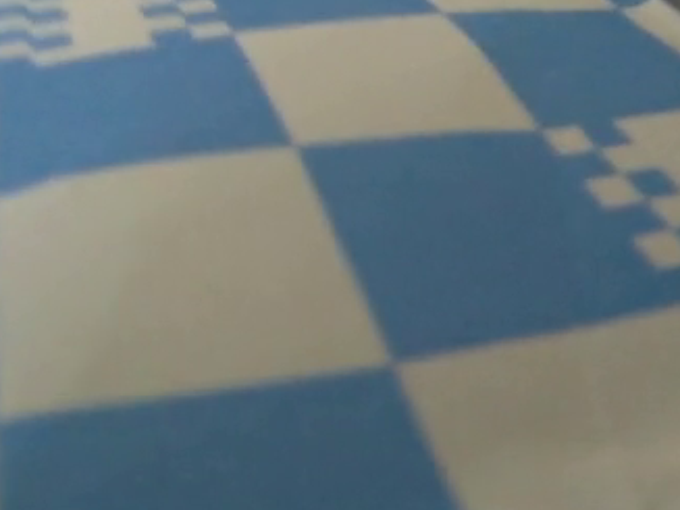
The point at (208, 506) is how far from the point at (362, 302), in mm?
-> 20 millimeters
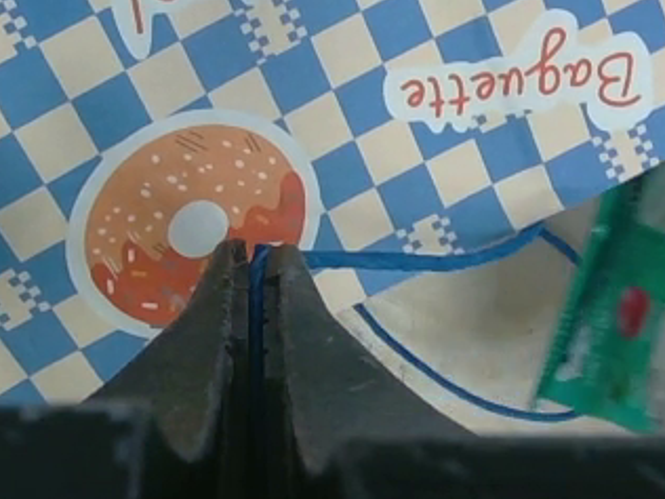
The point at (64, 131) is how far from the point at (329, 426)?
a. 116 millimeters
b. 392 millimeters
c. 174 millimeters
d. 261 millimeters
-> a
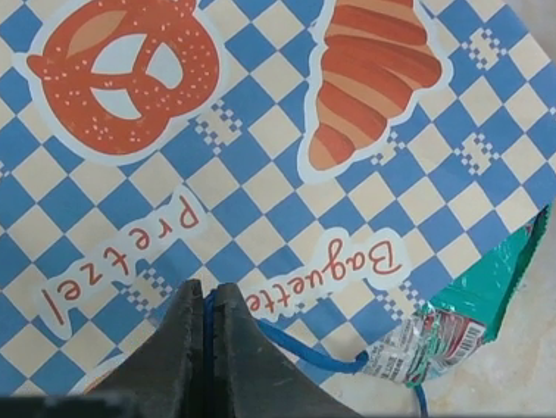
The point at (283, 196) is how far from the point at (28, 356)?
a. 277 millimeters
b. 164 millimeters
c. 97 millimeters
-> c
